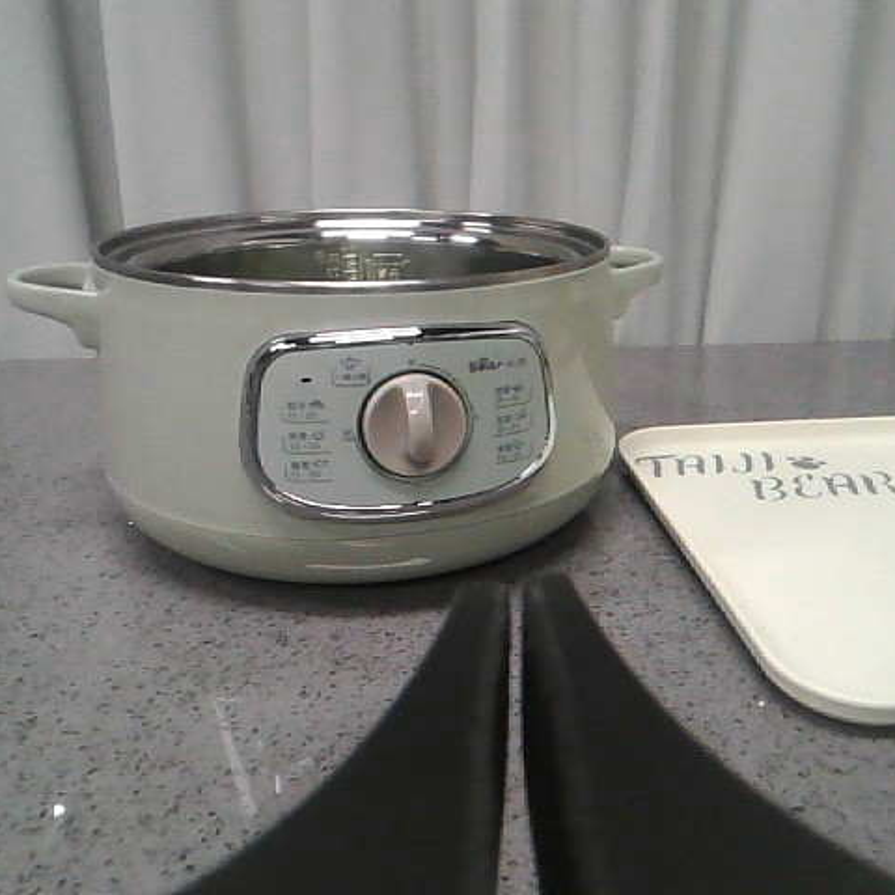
range to the pot seen at (x=353, y=392) from gripper tips (mm) = 225
